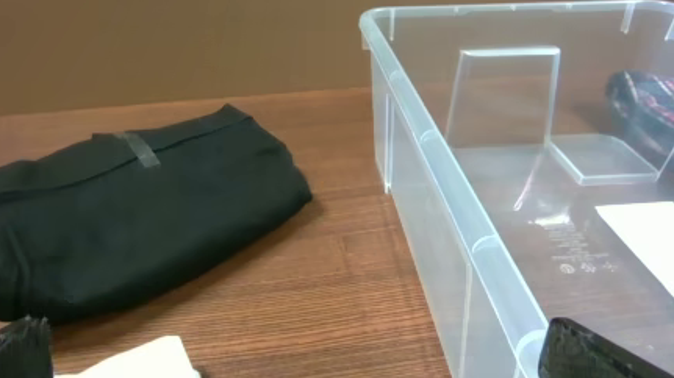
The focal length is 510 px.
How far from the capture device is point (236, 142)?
1.408ft

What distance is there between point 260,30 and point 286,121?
113 mm

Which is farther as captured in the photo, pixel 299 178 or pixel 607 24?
pixel 607 24

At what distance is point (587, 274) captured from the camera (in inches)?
14.16

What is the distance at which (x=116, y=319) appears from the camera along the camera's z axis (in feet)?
1.049

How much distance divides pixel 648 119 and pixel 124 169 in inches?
17.14

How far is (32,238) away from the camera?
299 millimetres

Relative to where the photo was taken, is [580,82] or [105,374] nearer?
[105,374]

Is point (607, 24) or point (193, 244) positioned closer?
point (193, 244)

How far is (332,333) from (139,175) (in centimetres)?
18.9

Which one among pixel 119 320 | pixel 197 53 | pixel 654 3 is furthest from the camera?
pixel 197 53

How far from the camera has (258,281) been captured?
35.0 cm

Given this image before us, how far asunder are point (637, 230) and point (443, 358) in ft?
0.662

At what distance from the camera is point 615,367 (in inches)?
3.08

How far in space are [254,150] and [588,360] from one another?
362 mm

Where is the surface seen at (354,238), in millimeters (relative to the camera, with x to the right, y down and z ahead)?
(12, 37, 390)

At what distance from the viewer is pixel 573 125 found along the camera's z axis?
20.20 inches

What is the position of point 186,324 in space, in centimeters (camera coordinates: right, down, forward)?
(-9.5, 8.5, 31.9)

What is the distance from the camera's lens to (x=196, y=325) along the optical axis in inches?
12.52

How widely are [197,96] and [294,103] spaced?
12.0 centimetres

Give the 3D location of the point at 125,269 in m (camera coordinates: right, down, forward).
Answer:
(-0.132, 0.050, 0.311)

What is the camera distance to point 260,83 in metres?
0.605

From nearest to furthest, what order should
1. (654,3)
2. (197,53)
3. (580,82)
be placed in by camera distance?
(654,3) → (580,82) → (197,53)
